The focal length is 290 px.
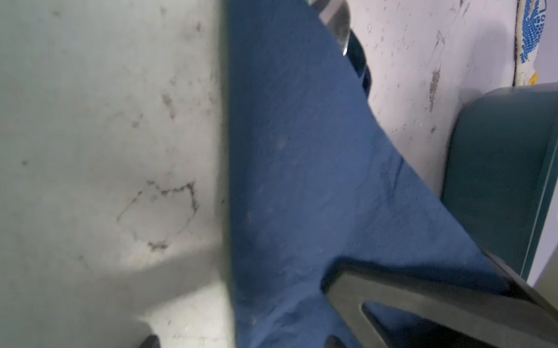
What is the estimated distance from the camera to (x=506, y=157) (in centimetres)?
24.5

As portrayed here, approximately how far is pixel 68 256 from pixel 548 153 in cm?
28.9

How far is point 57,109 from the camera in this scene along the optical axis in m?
0.062

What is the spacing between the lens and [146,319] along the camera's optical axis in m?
0.087

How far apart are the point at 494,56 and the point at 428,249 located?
298 mm

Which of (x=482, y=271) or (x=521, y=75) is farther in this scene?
(x=521, y=75)

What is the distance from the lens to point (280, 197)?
102mm

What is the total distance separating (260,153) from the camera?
9.7cm

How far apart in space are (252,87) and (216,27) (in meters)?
0.020

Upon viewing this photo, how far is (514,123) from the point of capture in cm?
24.5

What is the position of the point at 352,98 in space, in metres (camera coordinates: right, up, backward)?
(0.023, 0.023, -0.099)

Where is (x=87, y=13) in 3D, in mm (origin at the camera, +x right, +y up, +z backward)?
(-44, 35, -64)

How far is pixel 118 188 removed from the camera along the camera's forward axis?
0.074 metres

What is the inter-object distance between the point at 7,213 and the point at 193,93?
0.054m

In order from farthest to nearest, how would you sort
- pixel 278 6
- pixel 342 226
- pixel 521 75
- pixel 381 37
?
pixel 521 75, pixel 381 37, pixel 342 226, pixel 278 6

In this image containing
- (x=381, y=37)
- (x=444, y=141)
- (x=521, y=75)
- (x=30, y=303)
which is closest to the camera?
(x=30, y=303)

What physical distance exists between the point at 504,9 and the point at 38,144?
0.407 meters

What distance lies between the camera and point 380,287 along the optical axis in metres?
0.118

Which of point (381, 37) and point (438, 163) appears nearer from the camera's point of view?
point (381, 37)

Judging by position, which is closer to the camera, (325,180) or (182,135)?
(182,135)

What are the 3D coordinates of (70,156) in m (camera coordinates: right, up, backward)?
(-0.051, 0.004, -0.065)

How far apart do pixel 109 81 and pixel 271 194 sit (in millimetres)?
59

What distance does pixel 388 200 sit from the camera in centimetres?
11.8
